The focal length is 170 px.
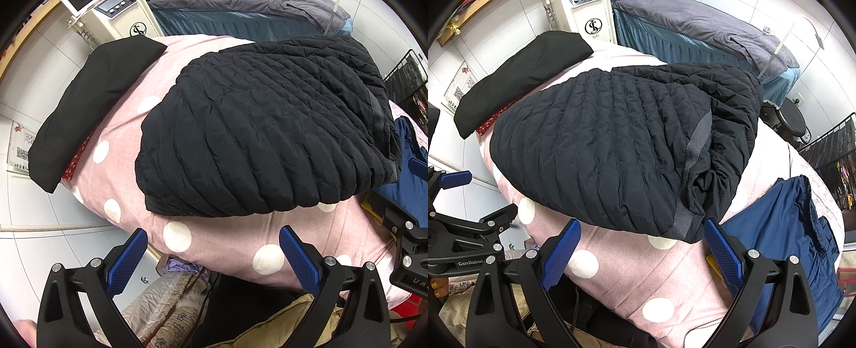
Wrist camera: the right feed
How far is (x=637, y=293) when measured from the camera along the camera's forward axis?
0.292 metres

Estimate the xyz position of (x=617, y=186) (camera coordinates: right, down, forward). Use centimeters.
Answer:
(-2.1, 1.1, 14.4)

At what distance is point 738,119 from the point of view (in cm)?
16.2

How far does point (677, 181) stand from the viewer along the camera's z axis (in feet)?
0.508

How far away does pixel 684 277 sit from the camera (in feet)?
0.983

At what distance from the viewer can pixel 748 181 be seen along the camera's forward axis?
341 millimetres

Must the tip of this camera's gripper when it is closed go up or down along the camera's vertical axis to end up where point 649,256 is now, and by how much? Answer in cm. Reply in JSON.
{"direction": "down", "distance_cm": 13.7}

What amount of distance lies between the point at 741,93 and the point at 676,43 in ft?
3.235

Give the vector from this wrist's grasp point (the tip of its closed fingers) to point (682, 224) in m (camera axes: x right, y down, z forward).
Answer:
(0.035, 0.007, 0.007)

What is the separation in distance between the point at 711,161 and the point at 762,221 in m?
0.251

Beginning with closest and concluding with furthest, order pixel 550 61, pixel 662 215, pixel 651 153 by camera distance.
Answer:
pixel 662 215 < pixel 651 153 < pixel 550 61

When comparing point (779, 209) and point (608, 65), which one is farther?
point (608, 65)

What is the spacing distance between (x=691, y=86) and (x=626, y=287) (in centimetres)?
39.7

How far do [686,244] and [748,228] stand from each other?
0.138 m

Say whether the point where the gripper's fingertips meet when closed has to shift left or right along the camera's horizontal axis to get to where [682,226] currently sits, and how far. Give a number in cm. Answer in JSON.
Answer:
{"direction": "right", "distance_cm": 3.4}

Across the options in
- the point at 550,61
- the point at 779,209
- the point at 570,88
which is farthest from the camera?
the point at 550,61

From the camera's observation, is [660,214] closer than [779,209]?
Yes

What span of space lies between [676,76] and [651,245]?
323 millimetres

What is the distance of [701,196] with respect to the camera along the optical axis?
0.497ft

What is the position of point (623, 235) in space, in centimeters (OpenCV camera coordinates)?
(-3.9, 13.2, 33.3)

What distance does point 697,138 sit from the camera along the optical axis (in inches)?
6.03

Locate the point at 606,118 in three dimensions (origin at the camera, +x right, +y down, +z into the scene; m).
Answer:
(-0.043, -0.070, 0.192)

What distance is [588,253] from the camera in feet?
1.054

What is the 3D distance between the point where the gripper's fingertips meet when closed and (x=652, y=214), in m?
0.012

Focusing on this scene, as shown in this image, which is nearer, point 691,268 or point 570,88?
point 570,88

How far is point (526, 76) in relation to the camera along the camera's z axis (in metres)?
0.379

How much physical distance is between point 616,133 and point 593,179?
6.4 centimetres
